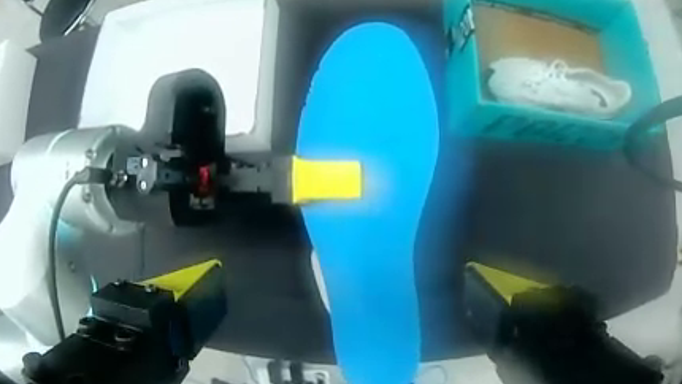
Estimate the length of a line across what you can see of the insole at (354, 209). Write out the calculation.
Real size: about 7.3 cm
Edge pixels: (302, 209), (422, 209)
Apparent size = 422 - 302 = 120 px
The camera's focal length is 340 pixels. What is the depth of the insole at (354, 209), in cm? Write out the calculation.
Distance from the camera = focal length * real size / apparent size = 340 * 7.3 / 120 = 20.7 cm
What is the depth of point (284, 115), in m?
0.582
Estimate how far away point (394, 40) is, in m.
0.210
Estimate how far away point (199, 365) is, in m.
1.152
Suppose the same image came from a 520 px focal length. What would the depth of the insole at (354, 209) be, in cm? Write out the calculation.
Distance from the camera = focal length * real size / apparent size = 520 * 7.3 / 120 = 31.6 cm
